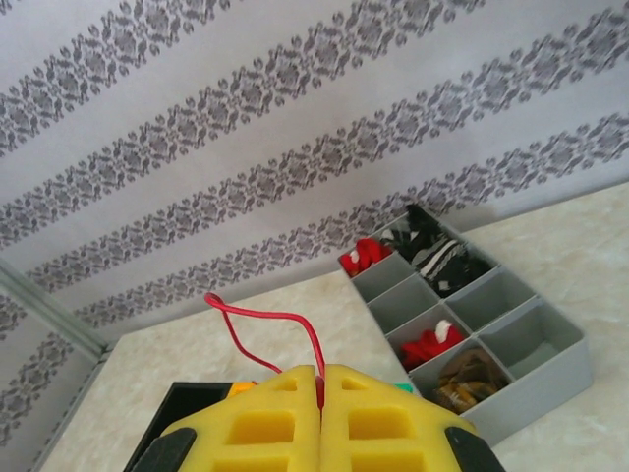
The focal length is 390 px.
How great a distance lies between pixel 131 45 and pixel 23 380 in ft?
2.381

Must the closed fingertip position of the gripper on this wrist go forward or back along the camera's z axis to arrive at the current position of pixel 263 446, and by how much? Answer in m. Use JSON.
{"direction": "back", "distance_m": 0.035}

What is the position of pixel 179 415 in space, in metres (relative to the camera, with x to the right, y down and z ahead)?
(-0.194, 0.251, 0.551)

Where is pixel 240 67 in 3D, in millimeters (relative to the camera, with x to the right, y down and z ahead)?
(-101, -234, 522)

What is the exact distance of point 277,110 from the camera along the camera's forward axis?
55.2cm

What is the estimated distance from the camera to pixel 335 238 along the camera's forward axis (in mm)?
682

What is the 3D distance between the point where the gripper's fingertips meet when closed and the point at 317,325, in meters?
0.543

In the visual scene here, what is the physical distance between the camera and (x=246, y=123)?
1.872 feet

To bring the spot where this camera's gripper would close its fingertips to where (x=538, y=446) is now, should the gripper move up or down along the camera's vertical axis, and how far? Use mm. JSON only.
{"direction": "down", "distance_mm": 160}

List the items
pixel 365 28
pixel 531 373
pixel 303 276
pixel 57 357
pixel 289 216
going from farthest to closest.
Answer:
pixel 57 357, pixel 303 276, pixel 289 216, pixel 365 28, pixel 531 373

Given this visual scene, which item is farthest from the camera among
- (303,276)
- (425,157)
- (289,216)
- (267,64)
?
(303,276)

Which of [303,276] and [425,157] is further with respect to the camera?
[303,276]

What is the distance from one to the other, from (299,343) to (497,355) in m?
0.305

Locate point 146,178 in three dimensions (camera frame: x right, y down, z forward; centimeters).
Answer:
(-28.3, -10.4, 65.0)

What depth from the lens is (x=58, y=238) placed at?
0.760 meters

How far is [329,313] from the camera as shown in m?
0.634

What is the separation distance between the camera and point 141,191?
66.7cm

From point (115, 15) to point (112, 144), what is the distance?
7.61 inches

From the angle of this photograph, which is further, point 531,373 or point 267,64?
point 267,64

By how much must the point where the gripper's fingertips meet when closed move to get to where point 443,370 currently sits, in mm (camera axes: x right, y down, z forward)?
(132, 98, 302)

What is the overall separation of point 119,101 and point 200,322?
44.5 cm

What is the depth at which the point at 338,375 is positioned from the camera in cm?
8.3

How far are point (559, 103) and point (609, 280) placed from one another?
234 millimetres

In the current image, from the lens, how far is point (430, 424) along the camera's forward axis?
6.4cm

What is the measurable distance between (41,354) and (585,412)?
39.23 inches

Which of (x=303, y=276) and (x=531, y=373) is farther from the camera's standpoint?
(x=303, y=276)

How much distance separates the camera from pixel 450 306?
0.444m
